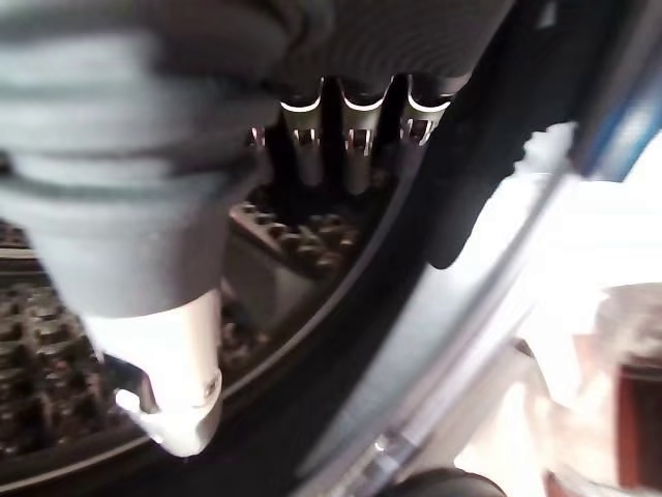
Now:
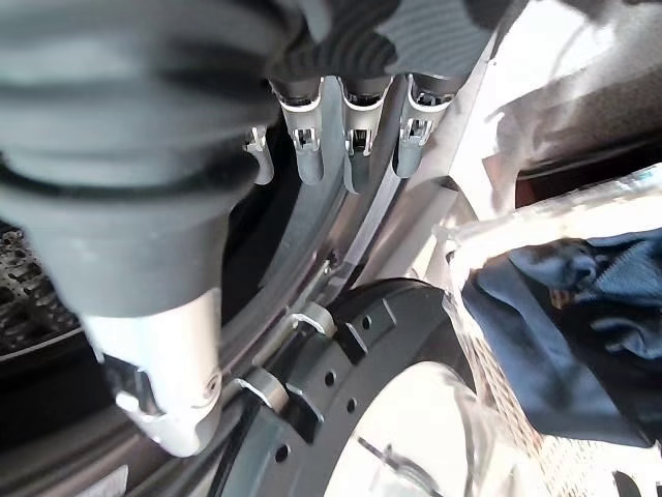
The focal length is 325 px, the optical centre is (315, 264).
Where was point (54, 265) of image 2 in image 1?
on the gripper
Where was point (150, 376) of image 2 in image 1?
on the gripper
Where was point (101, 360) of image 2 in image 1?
on the gripper
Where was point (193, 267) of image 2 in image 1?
on the gripper
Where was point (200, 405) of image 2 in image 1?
on the gripper
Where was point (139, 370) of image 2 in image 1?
on the gripper
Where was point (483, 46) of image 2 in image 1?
moved
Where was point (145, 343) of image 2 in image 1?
on the gripper
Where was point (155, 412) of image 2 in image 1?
on the gripper
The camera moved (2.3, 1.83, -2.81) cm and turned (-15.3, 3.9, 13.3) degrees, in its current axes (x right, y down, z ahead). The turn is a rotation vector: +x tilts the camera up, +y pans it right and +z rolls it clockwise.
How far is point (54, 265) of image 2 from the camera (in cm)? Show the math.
In image 1: it moves with the camera, so can't triangulate
Depth: about 5.7 cm
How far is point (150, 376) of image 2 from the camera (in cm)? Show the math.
In image 1: it moves with the camera, so can't triangulate
Depth: about 7.3 cm
